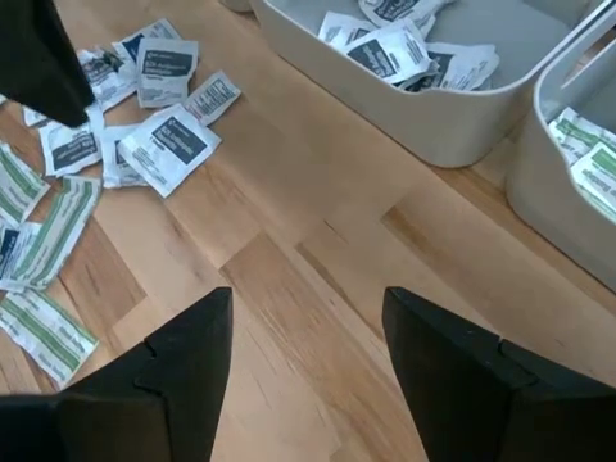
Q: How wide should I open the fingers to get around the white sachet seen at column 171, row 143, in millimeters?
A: about 55 millimeters
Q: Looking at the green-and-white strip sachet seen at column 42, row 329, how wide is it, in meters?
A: about 0.034 meters
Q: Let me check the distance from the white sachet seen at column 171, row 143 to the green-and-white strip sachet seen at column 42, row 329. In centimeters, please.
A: about 14.9 centimeters
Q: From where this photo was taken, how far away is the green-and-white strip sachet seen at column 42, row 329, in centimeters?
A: about 26.9 centimeters
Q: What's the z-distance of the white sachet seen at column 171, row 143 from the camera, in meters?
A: about 0.288 meters
